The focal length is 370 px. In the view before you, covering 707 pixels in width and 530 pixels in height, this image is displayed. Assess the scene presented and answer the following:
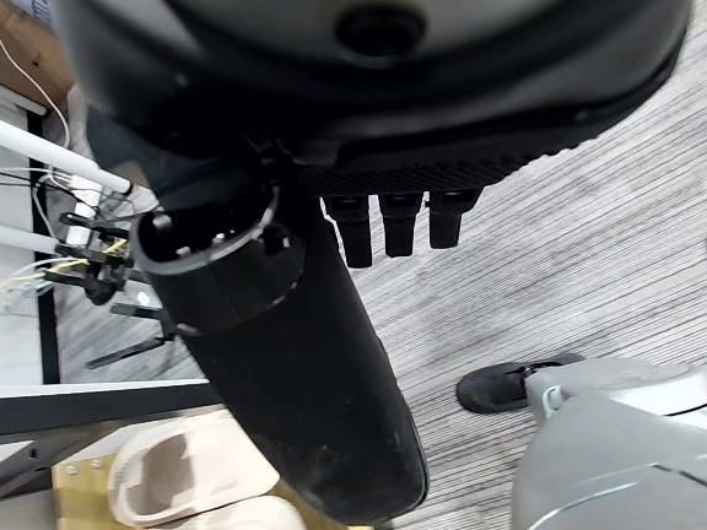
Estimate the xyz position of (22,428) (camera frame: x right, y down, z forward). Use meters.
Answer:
(-0.228, 0.113, 0.246)

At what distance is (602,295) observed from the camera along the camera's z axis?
56.6 centimetres

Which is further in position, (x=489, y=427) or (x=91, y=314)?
(x=91, y=314)

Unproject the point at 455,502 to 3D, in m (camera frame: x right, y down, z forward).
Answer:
(0.168, 0.390, 0.583)

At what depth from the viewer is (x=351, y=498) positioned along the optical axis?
0.294 feet

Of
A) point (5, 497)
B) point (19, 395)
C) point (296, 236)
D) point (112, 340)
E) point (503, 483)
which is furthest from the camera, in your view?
point (112, 340)

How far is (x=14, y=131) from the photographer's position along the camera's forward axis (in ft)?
2.96

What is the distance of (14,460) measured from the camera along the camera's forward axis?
0.33m

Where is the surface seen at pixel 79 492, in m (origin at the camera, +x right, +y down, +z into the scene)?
(-0.337, 0.280, 0.435)

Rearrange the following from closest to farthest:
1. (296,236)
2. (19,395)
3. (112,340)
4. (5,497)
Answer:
(296,236), (19,395), (5,497), (112,340)

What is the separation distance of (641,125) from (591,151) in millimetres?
77

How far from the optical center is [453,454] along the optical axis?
1.961 ft

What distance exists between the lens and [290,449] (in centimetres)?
7.9

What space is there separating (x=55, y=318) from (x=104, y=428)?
113.6cm

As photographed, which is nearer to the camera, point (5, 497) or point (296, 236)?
point (296, 236)

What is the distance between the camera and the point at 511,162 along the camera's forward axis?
0.07m

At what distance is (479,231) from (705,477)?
1.873 ft

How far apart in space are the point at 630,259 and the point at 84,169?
4.273 feet

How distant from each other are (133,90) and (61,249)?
51.36 inches

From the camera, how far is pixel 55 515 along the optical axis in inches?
16.57

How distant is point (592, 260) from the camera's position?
1.904ft

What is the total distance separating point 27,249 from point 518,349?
1.48 meters

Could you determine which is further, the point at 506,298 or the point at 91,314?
the point at 91,314
